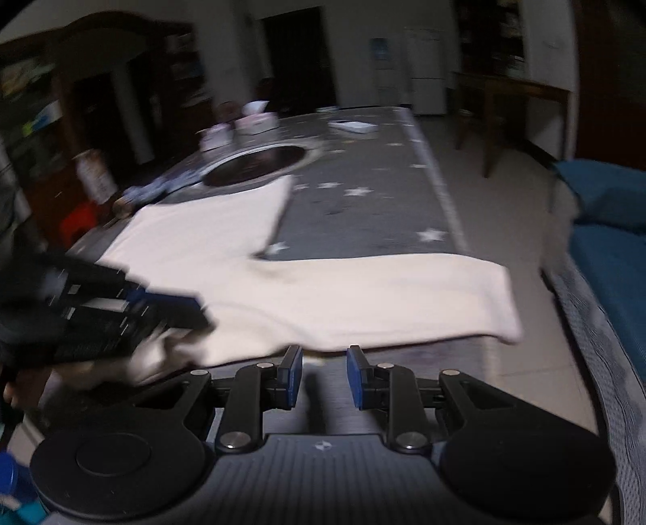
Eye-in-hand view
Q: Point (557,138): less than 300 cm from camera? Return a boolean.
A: True
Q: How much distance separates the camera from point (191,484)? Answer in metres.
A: 0.040 m.
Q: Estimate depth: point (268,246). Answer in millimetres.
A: 308 mm.
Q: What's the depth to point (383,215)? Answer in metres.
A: 0.324 m.
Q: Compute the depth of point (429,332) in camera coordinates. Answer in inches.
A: 7.3 in.
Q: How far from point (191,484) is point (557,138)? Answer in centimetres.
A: 281.9 cm.
